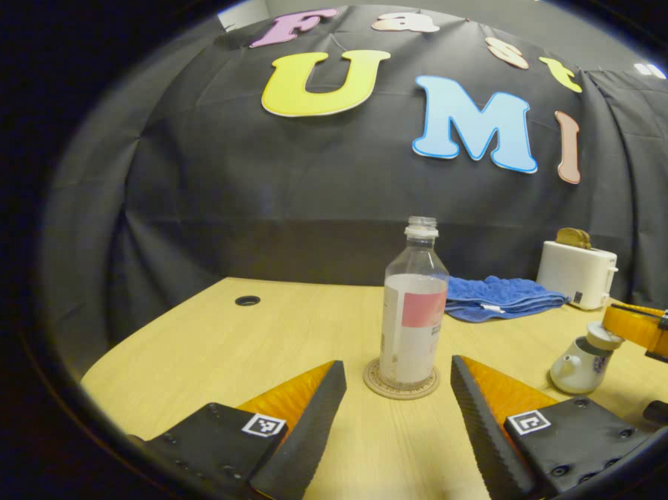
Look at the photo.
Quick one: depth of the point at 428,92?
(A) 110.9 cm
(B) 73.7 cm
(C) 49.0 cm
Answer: C
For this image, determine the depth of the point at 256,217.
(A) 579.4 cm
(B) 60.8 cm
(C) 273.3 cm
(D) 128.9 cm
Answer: B
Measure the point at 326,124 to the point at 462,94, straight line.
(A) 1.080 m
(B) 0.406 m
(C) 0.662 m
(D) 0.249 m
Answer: B
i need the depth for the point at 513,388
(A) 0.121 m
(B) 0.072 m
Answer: B
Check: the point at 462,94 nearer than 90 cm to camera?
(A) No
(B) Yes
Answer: B
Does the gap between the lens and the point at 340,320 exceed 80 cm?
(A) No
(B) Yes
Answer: A
